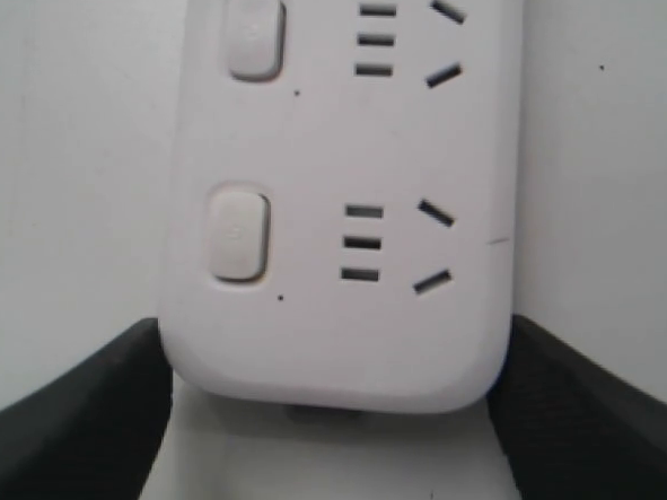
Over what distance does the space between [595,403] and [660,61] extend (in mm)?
101

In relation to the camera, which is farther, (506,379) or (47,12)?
(47,12)

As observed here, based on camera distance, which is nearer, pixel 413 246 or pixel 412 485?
pixel 413 246

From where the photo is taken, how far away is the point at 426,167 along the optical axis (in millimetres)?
111

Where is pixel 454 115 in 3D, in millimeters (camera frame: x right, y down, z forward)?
(24, -27, 112)

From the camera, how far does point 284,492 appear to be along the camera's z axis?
0.447ft

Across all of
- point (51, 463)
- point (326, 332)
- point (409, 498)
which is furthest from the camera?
point (409, 498)

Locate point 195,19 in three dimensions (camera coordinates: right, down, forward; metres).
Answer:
(-0.030, -0.049, 0.118)

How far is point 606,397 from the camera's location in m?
0.084

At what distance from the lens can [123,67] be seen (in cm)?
14.5

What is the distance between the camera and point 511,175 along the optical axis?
0.112 meters

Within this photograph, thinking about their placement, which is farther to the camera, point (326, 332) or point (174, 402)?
point (174, 402)

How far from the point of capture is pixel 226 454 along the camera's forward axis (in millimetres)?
137

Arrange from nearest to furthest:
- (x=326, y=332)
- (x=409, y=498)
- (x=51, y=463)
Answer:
(x=51, y=463) < (x=326, y=332) < (x=409, y=498)

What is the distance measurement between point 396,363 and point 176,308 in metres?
0.045

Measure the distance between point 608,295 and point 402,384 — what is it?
6.2 cm

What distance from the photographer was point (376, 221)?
111 mm

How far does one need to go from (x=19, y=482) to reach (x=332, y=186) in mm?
71

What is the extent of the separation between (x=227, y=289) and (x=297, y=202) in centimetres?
2.2

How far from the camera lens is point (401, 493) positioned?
0.135m

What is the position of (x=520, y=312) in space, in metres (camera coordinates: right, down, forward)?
(0.046, 0.015, 0.137)

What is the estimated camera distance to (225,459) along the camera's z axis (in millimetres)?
137

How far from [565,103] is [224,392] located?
10.7 centimetres
